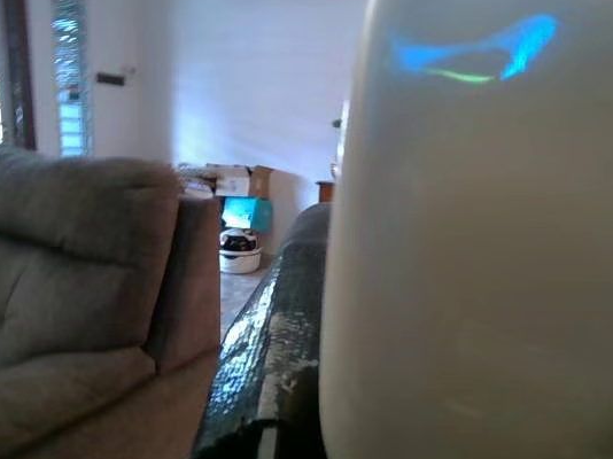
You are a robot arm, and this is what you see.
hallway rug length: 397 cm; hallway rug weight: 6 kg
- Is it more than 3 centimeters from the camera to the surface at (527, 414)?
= yes
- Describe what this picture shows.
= A living room with a brown upholstered seat on the left, a large smooth pale object close up on the right, and a stack of boxes and containers by the far wall.
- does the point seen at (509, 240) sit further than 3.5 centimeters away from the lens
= yes
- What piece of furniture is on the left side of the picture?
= It is a padded sofa or armchair.
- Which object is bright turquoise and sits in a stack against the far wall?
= A box or bin
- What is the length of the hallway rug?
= 397 cm
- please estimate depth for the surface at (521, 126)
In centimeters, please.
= 6.0
